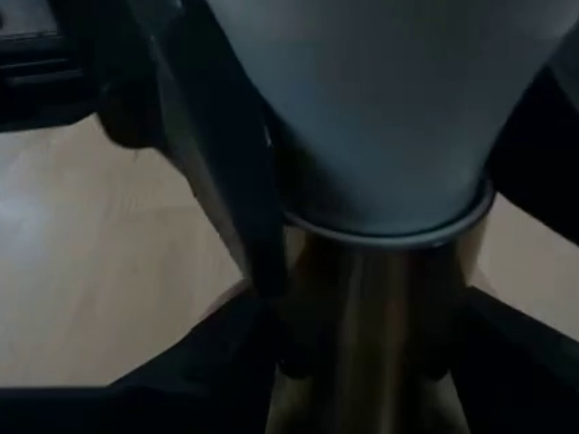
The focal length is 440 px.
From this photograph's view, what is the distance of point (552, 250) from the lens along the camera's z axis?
19.7cm

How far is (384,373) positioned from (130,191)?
22.8 centimetres

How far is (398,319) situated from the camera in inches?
2.86

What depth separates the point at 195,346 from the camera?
0.231 ft

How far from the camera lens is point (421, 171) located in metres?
0.056

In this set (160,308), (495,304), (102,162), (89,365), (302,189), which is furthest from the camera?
(102,162)

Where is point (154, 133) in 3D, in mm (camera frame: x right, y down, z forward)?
(-35, -22, 118)

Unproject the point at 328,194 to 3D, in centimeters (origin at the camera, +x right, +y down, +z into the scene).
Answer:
(0.5, -0.3, 6.1)

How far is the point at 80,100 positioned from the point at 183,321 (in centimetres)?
10.0

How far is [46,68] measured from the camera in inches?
4.51

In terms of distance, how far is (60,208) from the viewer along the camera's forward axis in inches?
10.49

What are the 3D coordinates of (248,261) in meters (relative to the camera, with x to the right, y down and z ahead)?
(-0.006, 0.006, 0.062)

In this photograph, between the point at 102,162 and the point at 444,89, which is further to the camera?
the point at 102,162

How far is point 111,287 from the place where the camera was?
0.209 metres

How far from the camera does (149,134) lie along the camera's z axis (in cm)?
11.9

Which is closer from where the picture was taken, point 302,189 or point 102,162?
point 302,189

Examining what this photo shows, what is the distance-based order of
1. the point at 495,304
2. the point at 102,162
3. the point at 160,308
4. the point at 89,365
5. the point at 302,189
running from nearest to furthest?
1. the point at 302,189
2. the point at 495,304
3. the point at 89,365
4. the point at 160,308
5. the point at 102,162

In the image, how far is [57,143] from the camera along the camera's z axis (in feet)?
1.104

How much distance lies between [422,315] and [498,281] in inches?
5.18

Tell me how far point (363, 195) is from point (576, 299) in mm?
162

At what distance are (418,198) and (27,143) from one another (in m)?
0.357

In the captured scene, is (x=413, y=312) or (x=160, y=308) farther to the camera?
(x=160, y=308)

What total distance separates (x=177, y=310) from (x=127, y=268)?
42 mm
